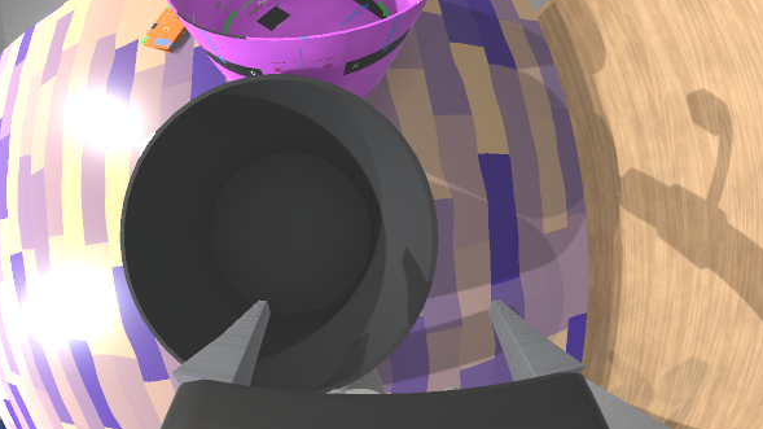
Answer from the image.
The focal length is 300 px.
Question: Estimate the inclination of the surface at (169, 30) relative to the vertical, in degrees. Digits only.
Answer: 81

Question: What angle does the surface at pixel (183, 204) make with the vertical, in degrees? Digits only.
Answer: 12

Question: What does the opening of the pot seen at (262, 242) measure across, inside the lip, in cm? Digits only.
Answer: 16.0

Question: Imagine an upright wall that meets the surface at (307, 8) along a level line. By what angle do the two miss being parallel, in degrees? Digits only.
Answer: 90

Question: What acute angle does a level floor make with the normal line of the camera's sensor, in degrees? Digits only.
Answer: 79

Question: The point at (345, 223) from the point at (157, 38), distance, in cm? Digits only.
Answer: 26.7

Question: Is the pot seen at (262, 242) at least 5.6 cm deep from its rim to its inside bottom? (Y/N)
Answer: Y.

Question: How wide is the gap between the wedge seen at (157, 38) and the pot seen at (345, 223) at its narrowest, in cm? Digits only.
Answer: 14.1

